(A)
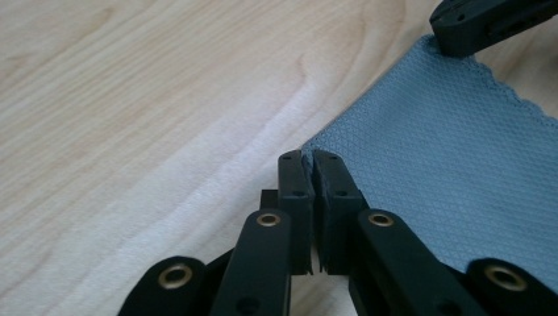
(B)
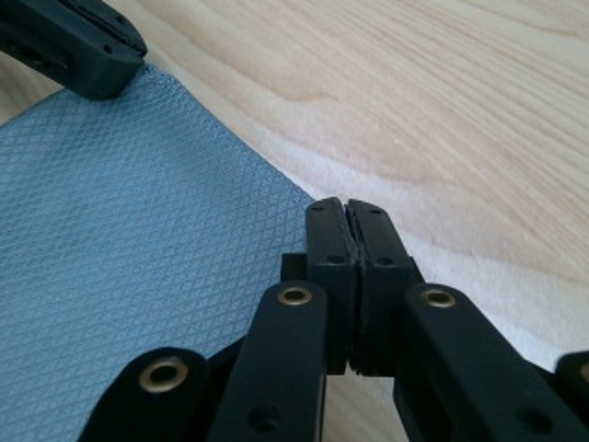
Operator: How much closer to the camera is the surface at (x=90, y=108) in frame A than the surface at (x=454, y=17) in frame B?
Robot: 4 centimetres
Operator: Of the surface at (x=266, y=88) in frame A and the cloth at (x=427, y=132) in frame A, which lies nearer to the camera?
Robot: the cloth at (x=427, y=132) in frame A
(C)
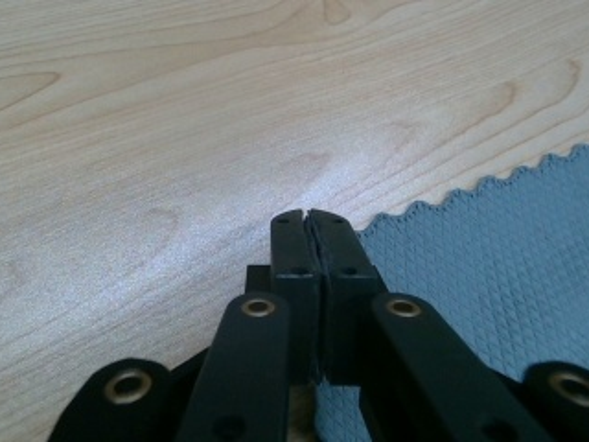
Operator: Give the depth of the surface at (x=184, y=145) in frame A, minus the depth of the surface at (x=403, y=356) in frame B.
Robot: 5 centimetres
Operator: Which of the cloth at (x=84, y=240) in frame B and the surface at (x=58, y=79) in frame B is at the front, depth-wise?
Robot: the cloth at (x=84, y=240) in frame B
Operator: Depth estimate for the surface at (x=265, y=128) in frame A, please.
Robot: 13 centimetres
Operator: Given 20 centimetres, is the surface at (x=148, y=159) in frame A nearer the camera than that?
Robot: yep
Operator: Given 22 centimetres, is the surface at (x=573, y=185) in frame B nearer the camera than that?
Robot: yep
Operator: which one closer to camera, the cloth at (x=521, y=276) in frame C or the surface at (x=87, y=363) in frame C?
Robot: the surface at (x=87, y=363) in frame C
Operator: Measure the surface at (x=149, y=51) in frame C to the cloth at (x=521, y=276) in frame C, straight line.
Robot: 14 centimetres
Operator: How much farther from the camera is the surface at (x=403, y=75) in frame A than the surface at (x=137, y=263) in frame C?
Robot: 2 centimetres
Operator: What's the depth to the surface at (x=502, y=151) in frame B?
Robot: 14 centimetres
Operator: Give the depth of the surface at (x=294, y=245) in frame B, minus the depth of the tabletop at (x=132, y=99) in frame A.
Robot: -3 centimetres
